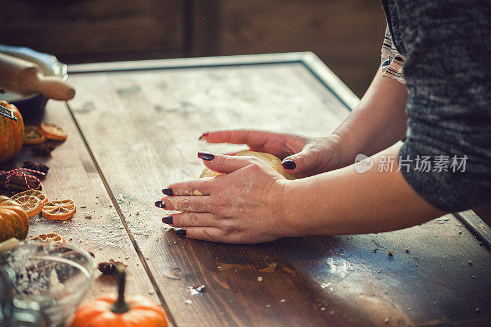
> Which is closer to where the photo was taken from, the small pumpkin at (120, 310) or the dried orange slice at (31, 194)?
small pumpkin
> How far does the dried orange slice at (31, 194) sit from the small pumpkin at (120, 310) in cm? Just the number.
31.2
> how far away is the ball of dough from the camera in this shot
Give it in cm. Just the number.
113.7
